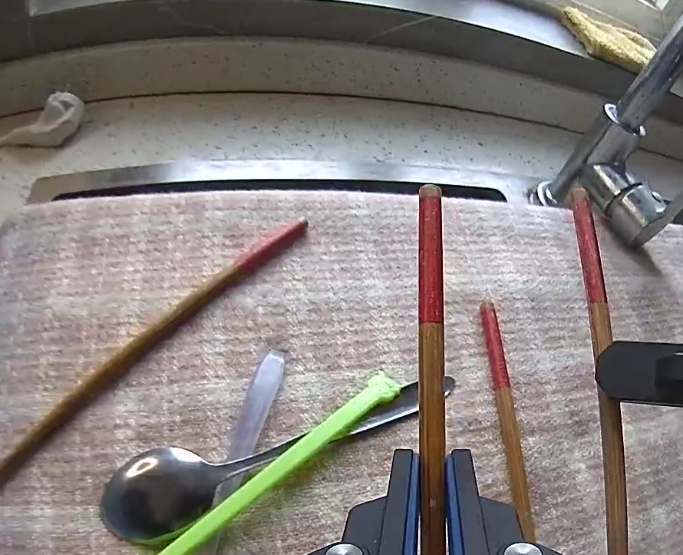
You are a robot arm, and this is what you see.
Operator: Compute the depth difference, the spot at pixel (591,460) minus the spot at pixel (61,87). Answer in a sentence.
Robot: That's about -13.3cm.
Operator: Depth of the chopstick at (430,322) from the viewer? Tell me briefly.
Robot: 12.7cm.
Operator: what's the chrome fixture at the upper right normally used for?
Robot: dispensing water
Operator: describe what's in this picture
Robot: A gripper holds a red-tipped wooden chopstick over a checked cloth by a sink, with more chopsticks, a metal spoon and a bright green stick-like item lying around.
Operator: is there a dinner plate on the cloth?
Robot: No, there's no dinner plate on the cloth.
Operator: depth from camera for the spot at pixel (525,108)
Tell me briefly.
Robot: Around 41.9cm.
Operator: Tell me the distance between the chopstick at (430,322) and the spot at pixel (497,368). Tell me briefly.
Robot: About 9.8cm apart.
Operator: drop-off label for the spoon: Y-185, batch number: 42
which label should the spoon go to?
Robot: The spoon should go to Y-185.
